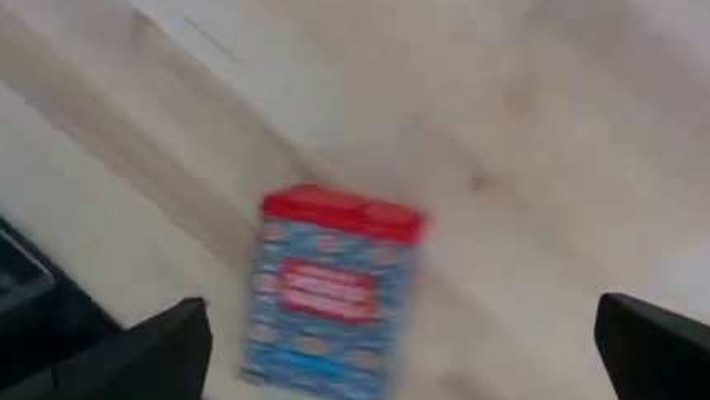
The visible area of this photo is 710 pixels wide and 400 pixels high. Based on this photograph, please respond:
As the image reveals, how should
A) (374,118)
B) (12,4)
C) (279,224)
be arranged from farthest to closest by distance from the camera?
1. (12,4)
2. (374,118)
3. (279,224)

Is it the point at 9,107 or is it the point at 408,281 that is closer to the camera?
the point at 408,281

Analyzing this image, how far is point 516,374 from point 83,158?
24.2 cm

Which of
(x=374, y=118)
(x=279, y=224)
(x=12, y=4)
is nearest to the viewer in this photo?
(x=279, y=224)

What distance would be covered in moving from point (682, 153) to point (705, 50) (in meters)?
0.040

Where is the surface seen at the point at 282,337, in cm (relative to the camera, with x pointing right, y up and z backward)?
(-3.0, -5.7, -22.1)

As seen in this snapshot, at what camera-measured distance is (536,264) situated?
23.8 cm

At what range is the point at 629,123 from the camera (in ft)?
0.727

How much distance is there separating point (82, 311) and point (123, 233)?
2.07 inches

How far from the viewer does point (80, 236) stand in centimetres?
29.2

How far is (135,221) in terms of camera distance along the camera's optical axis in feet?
0.928

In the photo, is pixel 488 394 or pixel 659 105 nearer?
pixel 659 105

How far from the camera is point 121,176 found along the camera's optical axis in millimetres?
281

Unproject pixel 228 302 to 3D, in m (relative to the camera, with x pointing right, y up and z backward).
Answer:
(-0.065, -0.053, -0.277)

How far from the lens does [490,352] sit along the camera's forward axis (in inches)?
9.79

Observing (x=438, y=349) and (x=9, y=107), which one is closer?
(x=438, y=349)

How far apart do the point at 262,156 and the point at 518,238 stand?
12.4 cm

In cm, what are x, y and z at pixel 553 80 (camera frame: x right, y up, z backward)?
(8.2, 4.9, -22.6)

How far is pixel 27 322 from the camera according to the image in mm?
277

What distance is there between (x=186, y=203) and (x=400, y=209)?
110mm

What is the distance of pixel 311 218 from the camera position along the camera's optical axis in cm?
21.2

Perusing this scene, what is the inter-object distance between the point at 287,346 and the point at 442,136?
111 mm

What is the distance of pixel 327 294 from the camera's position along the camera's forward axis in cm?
21.4
